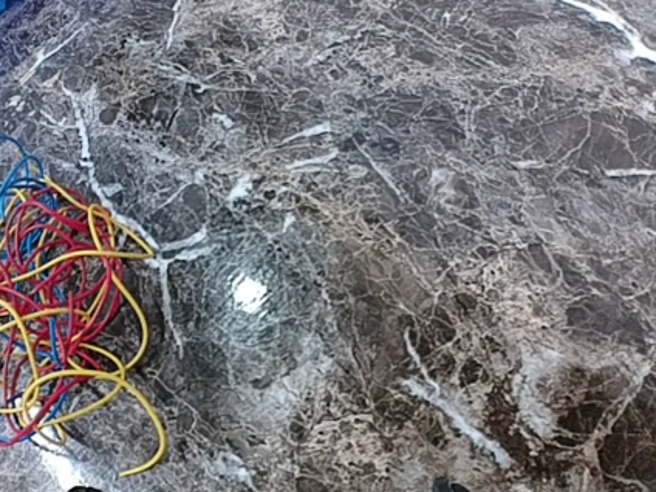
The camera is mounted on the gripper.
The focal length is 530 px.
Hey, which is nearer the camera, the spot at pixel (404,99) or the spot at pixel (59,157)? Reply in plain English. Between the spot at pixel (404,99) and the spot at pixel (59,157), the one closer to the camera is the spot at pixel (404,99).
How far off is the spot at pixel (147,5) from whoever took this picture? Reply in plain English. The camera depth at the spot at pixel (147,5) is 33.6 cm.
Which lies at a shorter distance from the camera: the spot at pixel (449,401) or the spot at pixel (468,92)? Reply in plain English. When the spot at pixel (449,401) and the spot at pixel (468,92) are compared by distance to the camera, the closer is the spot at pixel (449,401).
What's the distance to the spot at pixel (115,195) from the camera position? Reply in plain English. The spot at pixel (115,195) lies at roughly 25.4 cm from the camera.
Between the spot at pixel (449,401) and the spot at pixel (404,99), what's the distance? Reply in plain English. The segment joining the spot at pixel (449,401) and the spot at pixel (404,99) has a length of 13.6 cm.
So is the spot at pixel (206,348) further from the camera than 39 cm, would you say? Nope
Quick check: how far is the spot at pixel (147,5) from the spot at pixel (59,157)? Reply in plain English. The 3D distance between the spot at pixel (147,5) and the spot at pixel (59,157) comes to 13.5 cm.
